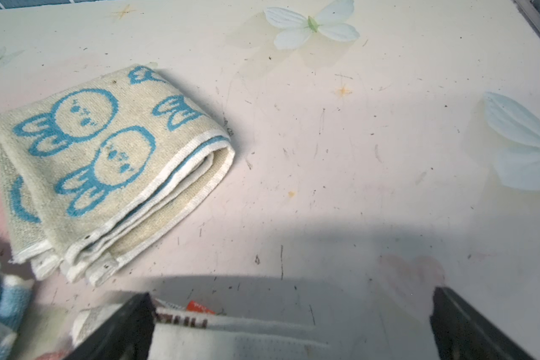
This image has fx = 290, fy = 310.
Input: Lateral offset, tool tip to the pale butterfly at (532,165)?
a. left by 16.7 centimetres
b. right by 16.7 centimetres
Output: b. right by 16.7 centimetres
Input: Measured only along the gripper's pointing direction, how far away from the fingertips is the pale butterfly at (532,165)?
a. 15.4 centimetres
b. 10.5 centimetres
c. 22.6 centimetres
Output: b. 10.5 centimetres
